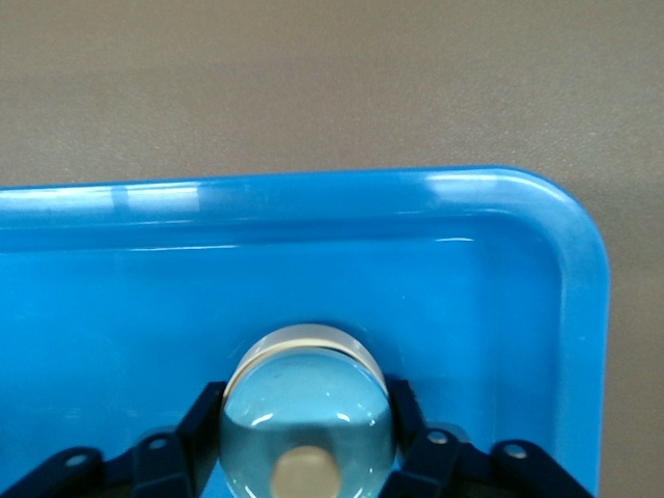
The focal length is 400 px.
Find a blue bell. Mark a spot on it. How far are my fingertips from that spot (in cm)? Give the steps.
Where the fingertips would meet: at (307, 396), depth ~ 16.4 cm
Blue bell: at (308, 416), depth ~ 11.7 cm
Ahead = object depth - fingertip depth = 11.7 - 16.4 = -4.7 cm
Right of the fingertips ~ 0.3 cm
Down from the fingertips ~ -1.1 cm
Total distance = sqrt(ahead**2 + right**2 + down**2) = sqrt((-4.7)**2 + 0.3**2 + (-1.1)**2) = 4.8 cm
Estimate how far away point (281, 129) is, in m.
0.151
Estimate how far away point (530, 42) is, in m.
0.141
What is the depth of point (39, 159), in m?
0.158
